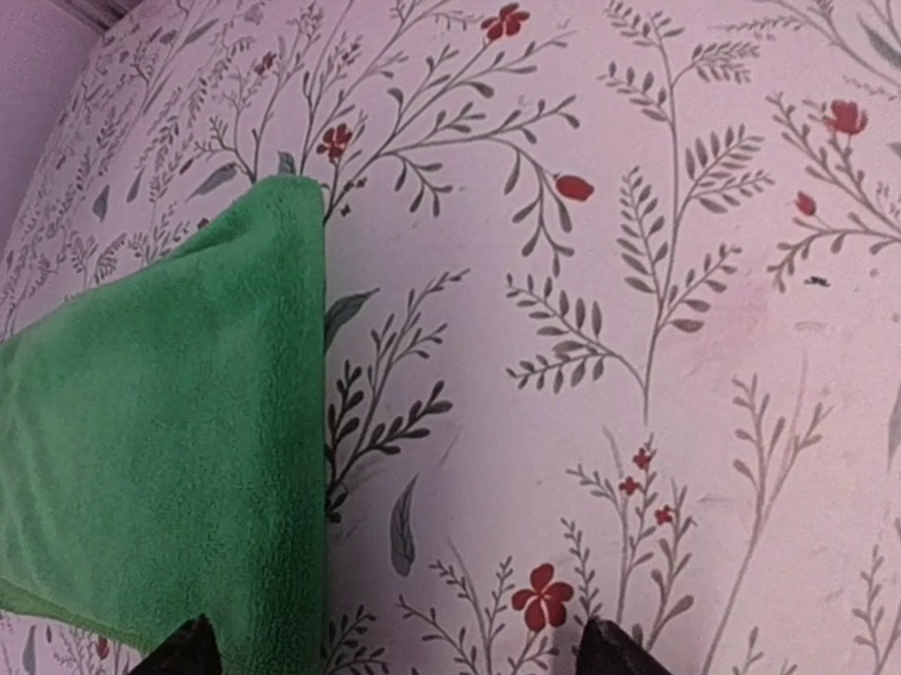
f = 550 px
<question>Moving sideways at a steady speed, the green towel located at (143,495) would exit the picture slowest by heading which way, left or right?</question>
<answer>right</answer>
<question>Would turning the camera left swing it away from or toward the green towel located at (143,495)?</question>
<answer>toward</answer>
